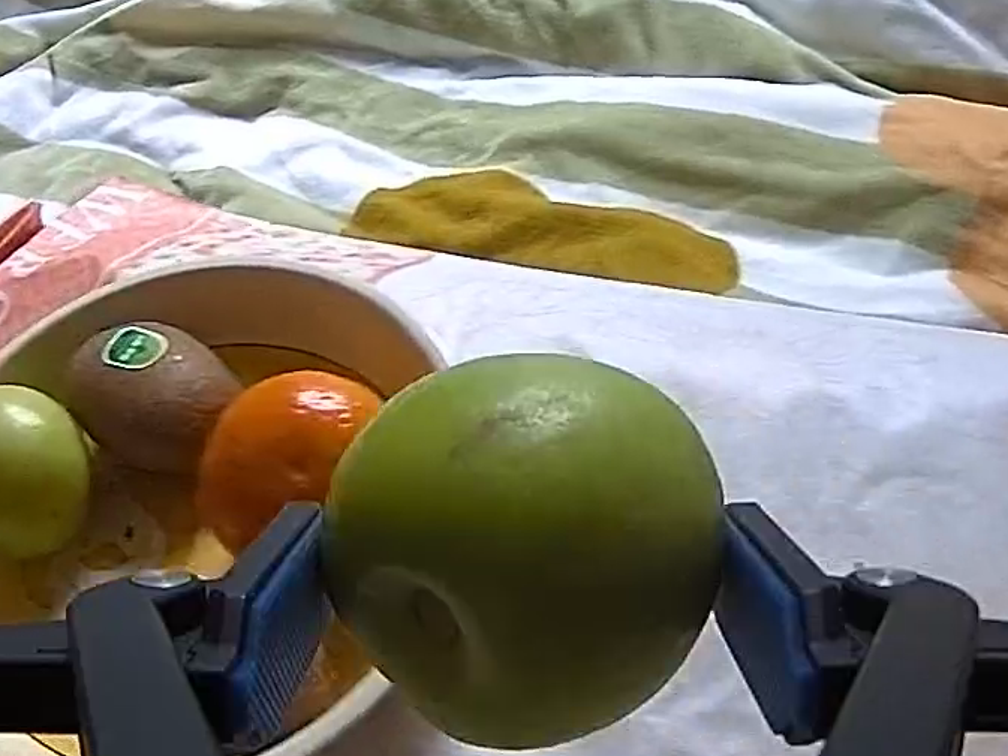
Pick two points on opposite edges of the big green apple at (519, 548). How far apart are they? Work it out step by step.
Actual span: about 4.7 cm
Edge pixels: (384, 675), (676, 404)
Span in the image = sqrt((676 - 384)^2 + (675 - 404)^2) = 398 px
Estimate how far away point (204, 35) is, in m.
0.900
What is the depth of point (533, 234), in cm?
67.9
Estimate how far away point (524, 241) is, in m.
0.679
